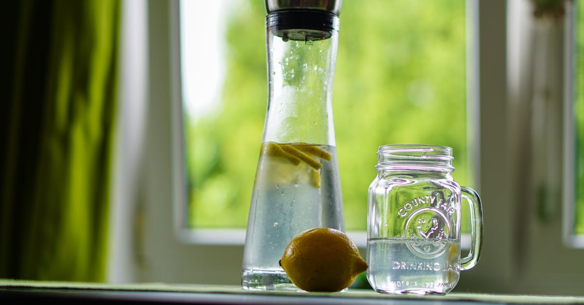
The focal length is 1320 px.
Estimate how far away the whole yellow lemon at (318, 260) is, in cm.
114.2
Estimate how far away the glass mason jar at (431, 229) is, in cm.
117.2
